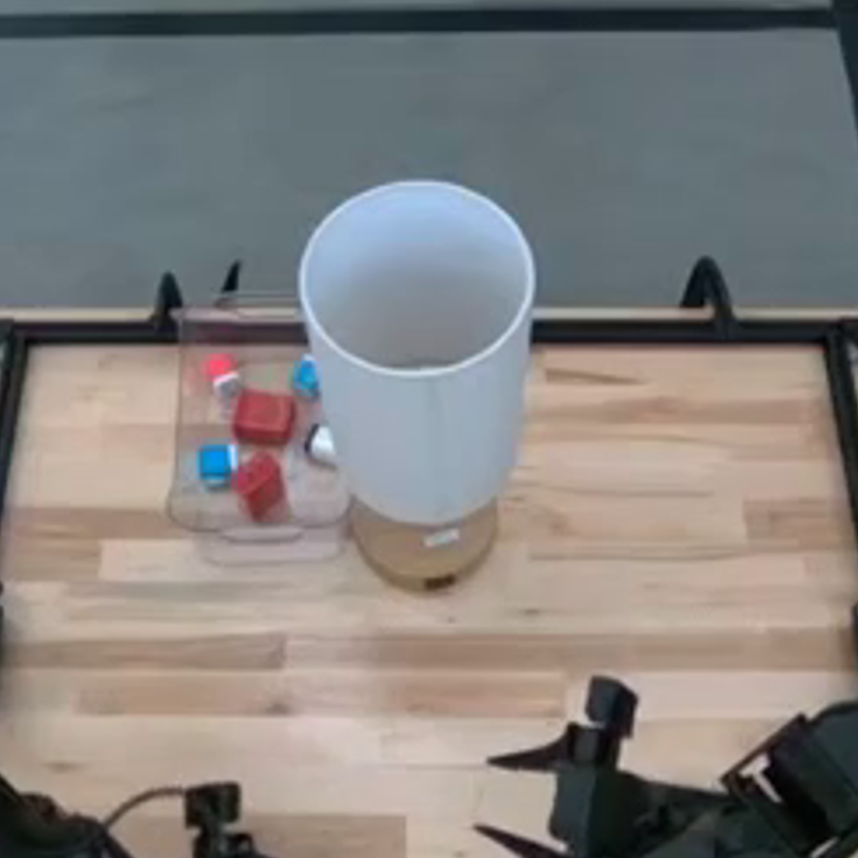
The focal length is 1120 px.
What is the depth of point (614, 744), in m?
0.764
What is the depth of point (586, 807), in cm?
67.6
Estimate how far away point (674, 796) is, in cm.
71.2
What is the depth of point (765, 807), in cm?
65.8
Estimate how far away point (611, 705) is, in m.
0.753
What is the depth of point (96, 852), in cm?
75.8
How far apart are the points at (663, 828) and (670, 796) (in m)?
0.020
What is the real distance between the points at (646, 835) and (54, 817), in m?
0.389
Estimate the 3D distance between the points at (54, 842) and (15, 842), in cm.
2.4
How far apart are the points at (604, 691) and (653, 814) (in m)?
0.086
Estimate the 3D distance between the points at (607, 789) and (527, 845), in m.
0.098
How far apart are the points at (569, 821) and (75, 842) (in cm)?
32.5
